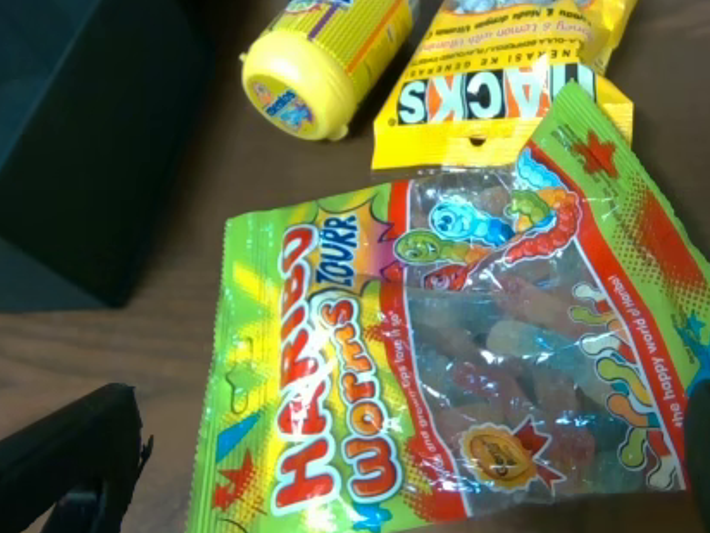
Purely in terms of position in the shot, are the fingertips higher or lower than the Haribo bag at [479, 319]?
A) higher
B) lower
B)
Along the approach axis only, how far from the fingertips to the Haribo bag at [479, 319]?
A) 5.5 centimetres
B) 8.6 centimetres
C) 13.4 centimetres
B)
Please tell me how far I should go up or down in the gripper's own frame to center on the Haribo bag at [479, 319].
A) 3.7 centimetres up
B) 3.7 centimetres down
B)
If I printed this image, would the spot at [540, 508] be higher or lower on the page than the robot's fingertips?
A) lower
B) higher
A)
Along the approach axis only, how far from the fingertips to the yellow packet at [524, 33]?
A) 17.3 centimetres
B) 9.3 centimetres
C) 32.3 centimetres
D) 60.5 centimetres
A)
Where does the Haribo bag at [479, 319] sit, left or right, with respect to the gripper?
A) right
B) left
A)
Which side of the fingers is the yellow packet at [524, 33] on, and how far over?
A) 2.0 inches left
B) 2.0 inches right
B)
